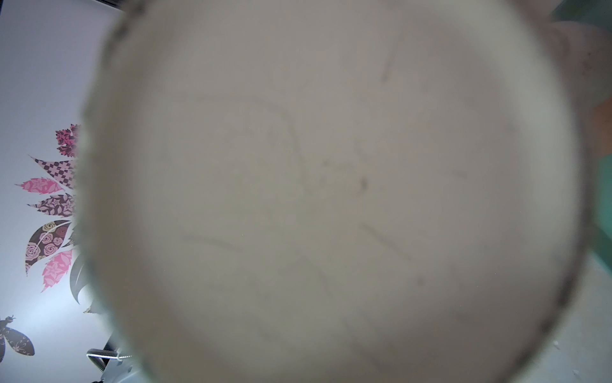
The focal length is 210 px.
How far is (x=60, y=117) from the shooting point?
57.6 cm

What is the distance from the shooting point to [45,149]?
568mm

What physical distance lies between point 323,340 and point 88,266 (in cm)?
9.5

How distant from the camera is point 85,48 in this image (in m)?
0.59

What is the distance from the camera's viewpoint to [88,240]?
8.5cm

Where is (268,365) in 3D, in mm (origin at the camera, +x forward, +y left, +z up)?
(72, 10, -58)

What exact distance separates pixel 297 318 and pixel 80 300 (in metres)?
0.85

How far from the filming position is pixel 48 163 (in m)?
0.57

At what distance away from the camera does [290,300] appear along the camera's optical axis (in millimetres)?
78

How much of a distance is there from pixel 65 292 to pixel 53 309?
49mm

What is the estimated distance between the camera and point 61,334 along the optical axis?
1.946 ft

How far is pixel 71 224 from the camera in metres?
0.59

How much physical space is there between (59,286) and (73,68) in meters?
0.56

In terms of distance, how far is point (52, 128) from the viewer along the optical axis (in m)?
0.57

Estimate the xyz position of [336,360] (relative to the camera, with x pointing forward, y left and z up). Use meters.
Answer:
(0.074, -0.014, -0.057)

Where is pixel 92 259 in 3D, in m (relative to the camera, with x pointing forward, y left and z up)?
(0.084, 0.080, -0.029)
